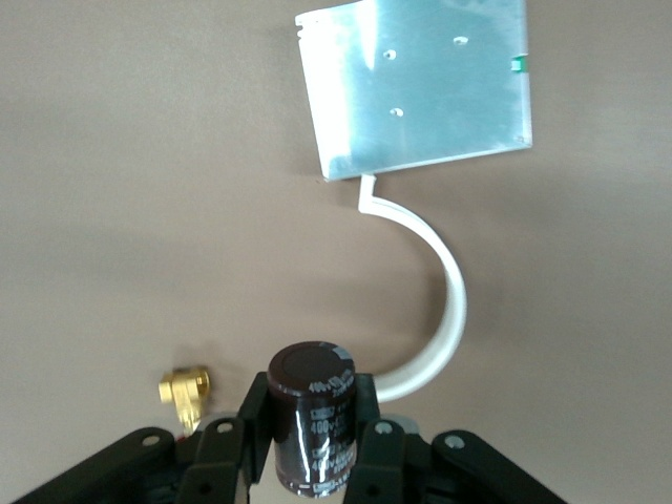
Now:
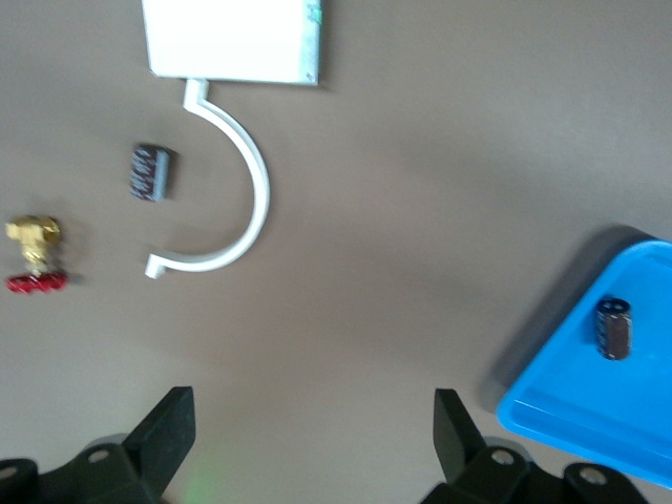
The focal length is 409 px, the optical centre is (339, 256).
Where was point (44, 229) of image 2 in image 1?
[197, 382]
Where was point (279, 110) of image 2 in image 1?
[462, 188]
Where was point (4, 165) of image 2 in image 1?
[148, 317]
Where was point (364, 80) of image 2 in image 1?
[564, 129]
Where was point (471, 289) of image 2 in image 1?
out of view
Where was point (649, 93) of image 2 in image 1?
out of view
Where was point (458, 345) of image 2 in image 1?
out of view
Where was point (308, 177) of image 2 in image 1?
[505, 259]
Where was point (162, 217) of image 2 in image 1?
[328, 342]
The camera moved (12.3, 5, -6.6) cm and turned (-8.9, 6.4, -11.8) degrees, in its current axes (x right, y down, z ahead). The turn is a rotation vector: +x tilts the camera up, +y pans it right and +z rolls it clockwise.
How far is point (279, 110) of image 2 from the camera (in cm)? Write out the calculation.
Match in image 1: (462, 188)
Lens distortion: small
With the camera's turn undone = (462, 188) rotated by (8.9, -6.4, 11.8) degrees = (435, 146)
Shift in x = 435 - 279 = 156 px
Pixels from centre = 435 - 339 = 96 px
Depth = (focal length * move right - pixels from centre * move ahead) / shift = (409 * 12.3 - 96 * (-6.6)) / 156 = (5030.7 - (-633.6)) / 156 = 5664.3 / 156 = 36.3 cm
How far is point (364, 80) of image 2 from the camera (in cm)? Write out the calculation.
Match in image 1: (564, 129)
Lens distortion: small
With the camera's turn undone = (564, 129) rotated by (8.9, -6.4, 11.8) degrees = (545, 111)
Shift in x = 545 - 364 = 181 px
Pixels from centre = 545 - 339 = 206 px
Depth = (focal length * move right - pixels from centre * move ahead) / shift = (409 * 12.3 - 206 * (-6.6)) / 181 = (5030.7 - (-1359.6)) / 181 = 6390.3 / 181 = 35.3 cm
